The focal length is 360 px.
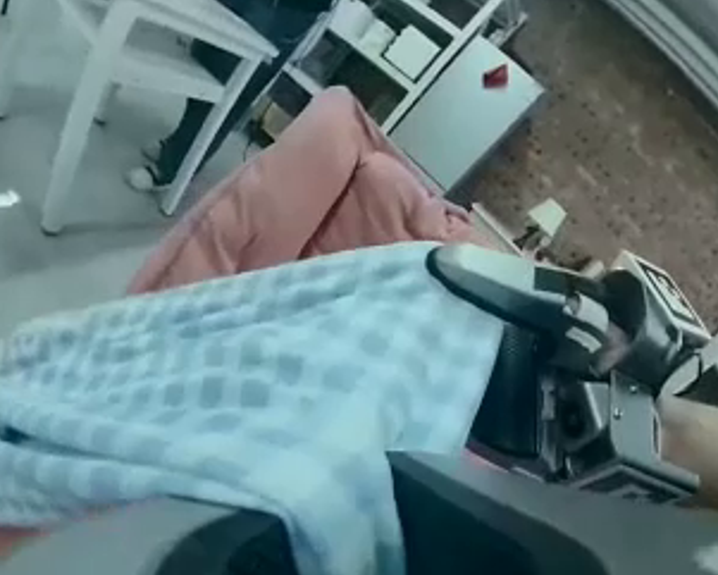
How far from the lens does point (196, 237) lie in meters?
0.426

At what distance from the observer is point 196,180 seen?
5.529ft

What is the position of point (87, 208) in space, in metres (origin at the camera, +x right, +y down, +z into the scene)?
(-0.994, -0.284, 1.108)

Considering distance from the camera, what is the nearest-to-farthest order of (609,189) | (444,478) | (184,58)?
(444,478) → (184,58) → (609,189)

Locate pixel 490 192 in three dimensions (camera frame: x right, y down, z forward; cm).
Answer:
(97.3, -70.7, 251.6)

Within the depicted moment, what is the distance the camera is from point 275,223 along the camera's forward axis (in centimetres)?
51.8

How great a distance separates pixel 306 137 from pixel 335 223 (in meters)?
0.138

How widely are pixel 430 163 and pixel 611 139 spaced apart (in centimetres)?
138.4

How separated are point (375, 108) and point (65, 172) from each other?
1998mm

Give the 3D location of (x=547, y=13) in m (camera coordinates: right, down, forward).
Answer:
(1.361, -1.973, 2.013)

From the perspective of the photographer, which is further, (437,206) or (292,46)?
(292,46)

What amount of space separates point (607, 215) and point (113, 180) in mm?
2971

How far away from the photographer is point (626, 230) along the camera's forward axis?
2.219 m

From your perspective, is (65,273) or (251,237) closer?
(251,237)

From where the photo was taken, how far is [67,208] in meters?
1.042

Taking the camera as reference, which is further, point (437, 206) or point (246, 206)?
point (437, 206)

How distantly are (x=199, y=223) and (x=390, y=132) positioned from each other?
1.921 meters

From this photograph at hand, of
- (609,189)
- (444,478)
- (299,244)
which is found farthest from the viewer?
(609,189)

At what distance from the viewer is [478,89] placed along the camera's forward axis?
184.4 centimetres

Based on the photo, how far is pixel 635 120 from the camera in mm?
2004

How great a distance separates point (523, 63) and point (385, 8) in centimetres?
104.7

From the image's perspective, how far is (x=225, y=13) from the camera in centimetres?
100.9

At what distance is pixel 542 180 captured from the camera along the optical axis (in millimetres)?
2361
